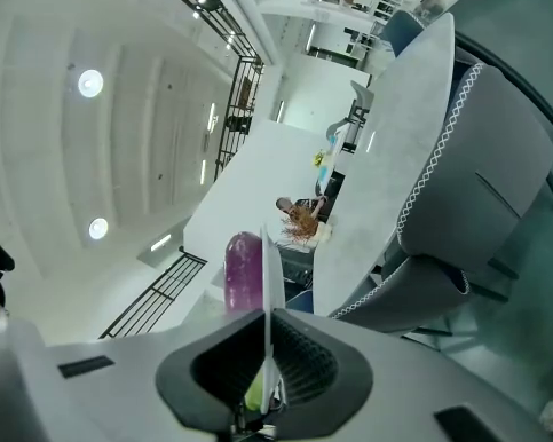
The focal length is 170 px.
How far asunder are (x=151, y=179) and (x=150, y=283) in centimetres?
410.2

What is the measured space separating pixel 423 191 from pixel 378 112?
2.424 feet

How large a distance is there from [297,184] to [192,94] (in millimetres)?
6190

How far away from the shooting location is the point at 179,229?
666.5 cm

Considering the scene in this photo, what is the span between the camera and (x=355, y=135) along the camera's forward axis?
2.48 m

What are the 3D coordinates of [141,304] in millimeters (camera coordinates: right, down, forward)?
(-3361, 2040, 3364)

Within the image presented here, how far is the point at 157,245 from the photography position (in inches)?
220.07

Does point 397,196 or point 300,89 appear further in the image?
point 300,89

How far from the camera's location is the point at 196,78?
5462mm

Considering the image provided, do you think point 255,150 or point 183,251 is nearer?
point 255,150

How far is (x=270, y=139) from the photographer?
3.42m

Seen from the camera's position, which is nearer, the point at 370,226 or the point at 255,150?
the point at 370,226

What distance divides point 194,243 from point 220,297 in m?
1.86

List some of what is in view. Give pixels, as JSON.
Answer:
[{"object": "eggplant", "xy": [243, 271]}]

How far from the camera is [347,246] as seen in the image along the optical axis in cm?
64.3

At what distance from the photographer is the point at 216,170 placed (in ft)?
18.84

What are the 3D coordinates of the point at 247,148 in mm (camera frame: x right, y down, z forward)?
(-612, -1580, 3589)

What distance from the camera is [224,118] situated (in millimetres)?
4988
